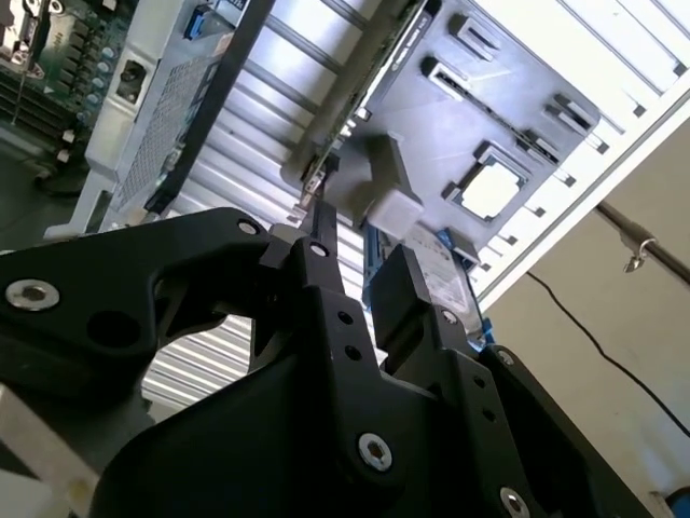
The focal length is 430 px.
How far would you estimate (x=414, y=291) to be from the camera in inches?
4.92

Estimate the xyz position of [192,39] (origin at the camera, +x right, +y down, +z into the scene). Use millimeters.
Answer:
(-77, -111, 215)

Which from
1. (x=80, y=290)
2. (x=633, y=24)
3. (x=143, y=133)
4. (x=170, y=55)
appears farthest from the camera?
(x=633, y=24)

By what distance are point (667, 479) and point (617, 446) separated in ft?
1.507

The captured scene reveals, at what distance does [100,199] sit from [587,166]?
1.347 ft

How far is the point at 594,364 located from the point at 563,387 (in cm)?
16.6

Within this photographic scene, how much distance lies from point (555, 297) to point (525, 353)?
0.285 meters

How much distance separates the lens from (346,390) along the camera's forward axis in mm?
70

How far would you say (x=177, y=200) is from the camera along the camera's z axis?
0.424 meters

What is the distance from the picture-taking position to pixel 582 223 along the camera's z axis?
136.5 cm

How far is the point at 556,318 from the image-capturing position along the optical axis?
1584 millimetres

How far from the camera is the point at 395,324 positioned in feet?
0.415

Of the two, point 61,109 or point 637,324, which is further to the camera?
point 637,324

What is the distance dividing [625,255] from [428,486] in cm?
166.8

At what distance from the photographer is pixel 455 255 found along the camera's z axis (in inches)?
16.37

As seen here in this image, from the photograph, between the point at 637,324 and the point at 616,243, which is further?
the point at 637,324

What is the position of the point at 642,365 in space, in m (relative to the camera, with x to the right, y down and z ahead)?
(1.222, 0.439, 1.730)

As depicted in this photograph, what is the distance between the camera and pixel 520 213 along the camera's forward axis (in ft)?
1.409

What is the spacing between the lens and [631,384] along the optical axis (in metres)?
1.791

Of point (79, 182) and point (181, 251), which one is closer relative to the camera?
point (181, 251)

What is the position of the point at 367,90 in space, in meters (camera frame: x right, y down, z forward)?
(0.016, -0.116, 0.293)

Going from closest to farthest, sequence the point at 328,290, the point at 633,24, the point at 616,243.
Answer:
the point at 328,290
the point at 633,24
the point at 616,243

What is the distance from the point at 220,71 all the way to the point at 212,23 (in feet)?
0.219
